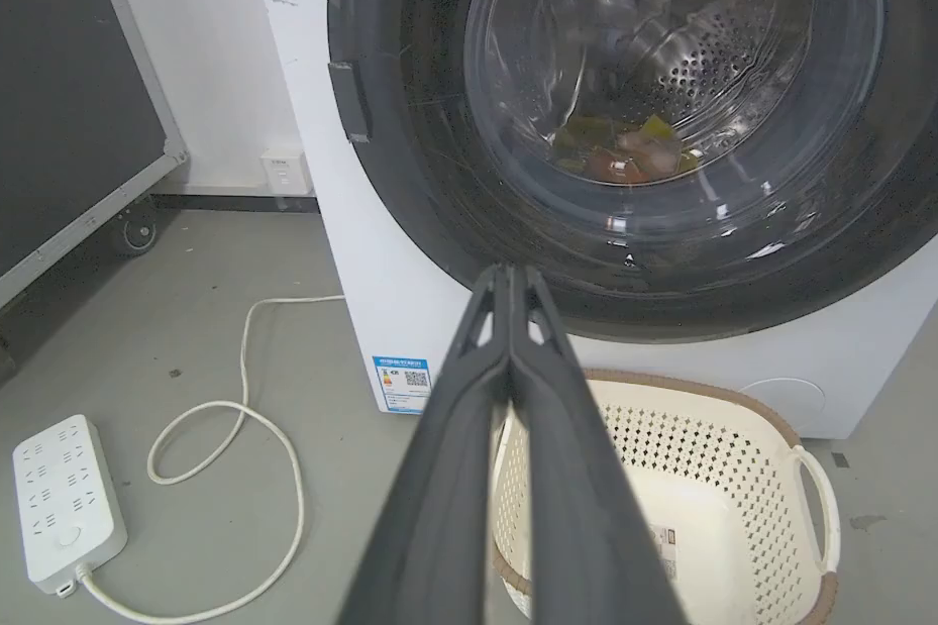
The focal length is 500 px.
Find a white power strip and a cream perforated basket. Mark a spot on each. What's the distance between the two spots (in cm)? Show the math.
White power strip: pixel (73, 527), depth ≈ 55.6 cm
Cream perforated basket: pixel (715, 459), depth ≈ 57.4 cm
Gap across the image ≈ 75.9 cm
Depth gap = 57.4 - 55.6 = 1.8 cm
Straight-line distance = √(gap across the image² + depth gap²) = √(75.9² + 1.8²) = 75.9 cm
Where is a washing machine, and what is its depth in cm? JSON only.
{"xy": [679, 98], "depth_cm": 42.3}
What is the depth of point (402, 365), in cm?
60.7
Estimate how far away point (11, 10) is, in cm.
71.4
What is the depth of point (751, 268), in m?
0.425
